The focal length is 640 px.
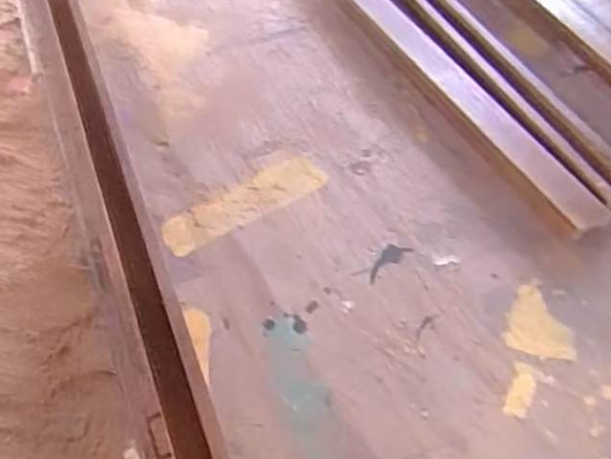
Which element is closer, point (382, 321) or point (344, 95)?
point (382, 321)

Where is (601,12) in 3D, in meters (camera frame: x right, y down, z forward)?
(0.505, -0.369, 1.057)

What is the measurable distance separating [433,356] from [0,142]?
164.7 cm

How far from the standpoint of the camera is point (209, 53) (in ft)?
3.386

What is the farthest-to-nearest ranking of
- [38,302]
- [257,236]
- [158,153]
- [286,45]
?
[38,302] → [286,45] → [158,153] → [257,236]

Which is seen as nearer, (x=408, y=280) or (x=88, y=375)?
(x=408, y=280)

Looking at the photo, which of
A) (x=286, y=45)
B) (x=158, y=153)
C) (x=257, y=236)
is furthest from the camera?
(x=286, y=45)

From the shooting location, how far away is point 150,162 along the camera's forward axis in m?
0.885

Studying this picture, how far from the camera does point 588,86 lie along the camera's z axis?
38.89 inches

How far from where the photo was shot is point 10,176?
183.3 cm

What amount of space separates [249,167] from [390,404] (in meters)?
0.371

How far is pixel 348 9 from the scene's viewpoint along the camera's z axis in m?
1.073

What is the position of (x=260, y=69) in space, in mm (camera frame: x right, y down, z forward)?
(-72, -256, 1005)

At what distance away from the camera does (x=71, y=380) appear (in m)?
1.487

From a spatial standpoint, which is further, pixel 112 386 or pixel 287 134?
pixel 112 386

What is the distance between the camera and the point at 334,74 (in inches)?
39.31

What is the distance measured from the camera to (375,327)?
72.8 centimetres

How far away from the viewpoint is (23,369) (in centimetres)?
153.1

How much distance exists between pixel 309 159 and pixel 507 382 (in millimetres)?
390

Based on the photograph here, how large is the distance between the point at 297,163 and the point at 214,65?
0.252 m

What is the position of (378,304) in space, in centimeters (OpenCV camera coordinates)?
(8.5, 8.6, 74.7)

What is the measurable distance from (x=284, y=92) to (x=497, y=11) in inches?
16.95

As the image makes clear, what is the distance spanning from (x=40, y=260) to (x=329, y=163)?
109.9 centimetres
